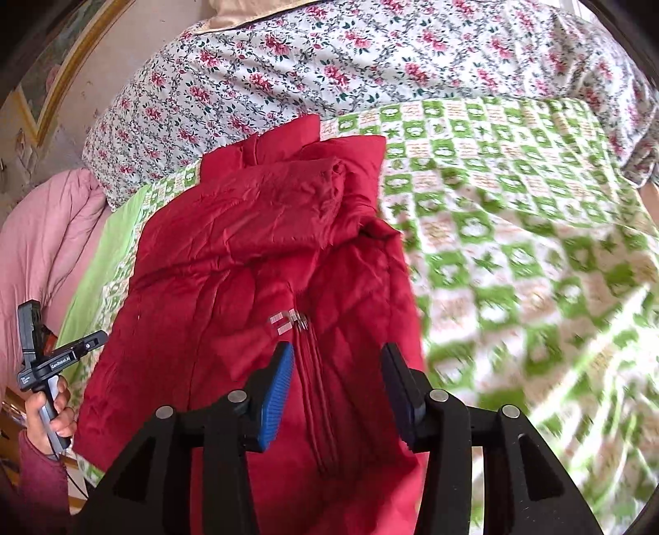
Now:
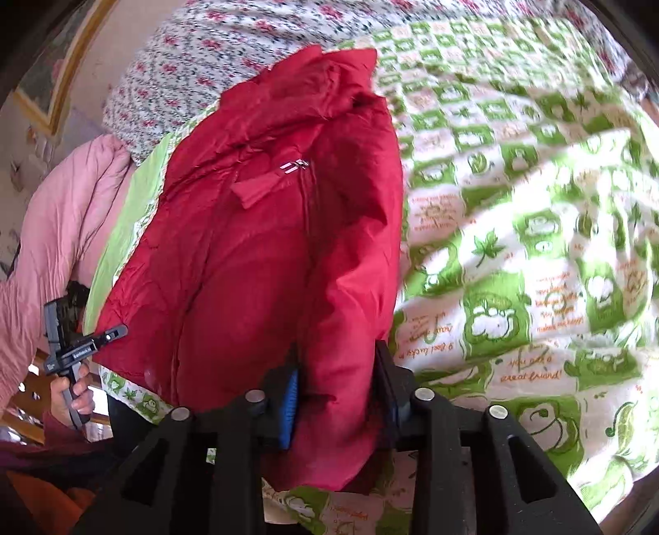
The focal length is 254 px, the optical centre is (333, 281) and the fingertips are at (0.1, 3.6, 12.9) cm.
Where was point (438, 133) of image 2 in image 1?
[457, 298]
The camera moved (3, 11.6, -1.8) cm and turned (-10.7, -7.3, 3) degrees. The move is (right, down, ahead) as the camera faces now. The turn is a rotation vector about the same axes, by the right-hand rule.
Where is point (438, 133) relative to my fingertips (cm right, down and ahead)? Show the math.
Same point in image 1: (457, 298)
Lens distortion: too large to triangulate
Depth by eye ≈ 20.1 cm
Right of the camera ≈ 10.1 cm
Down from the camera ≈ -14.4 cm
From the fingertips = (right, down, depth) − fingertips = (10.1, -14.4, 20.1) − (0.1, 3.6, 12.9) = (10.0, -18.0, 7.2) cm
Between the fingers? no
